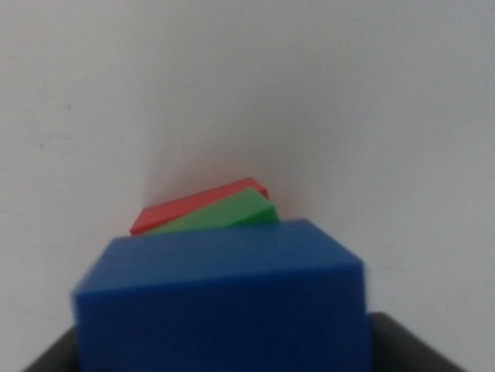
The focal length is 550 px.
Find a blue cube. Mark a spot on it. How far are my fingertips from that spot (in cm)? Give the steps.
Where the fingertips would meet: at (237, 364), depth ≈ 11.9 cm
Blue cube: at (223, 334), depth ≈ 10.0 cm
Ahead = object depth - fingertip depth = 10.0 - 11.9 = -1.9 cm
Right of the fingertips ≈ -0.3 cm
Down from the fingertips ≈ -1.0 cm
Distance = sqrt(ahead^2 + right^2 + down^2) = sqrt((-1.9)^2 + (-0.3)^2 + (-1.0)^2) = 2.2 cm
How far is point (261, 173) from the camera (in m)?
0.249
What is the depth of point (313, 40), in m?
0.244
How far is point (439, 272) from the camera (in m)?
0.261
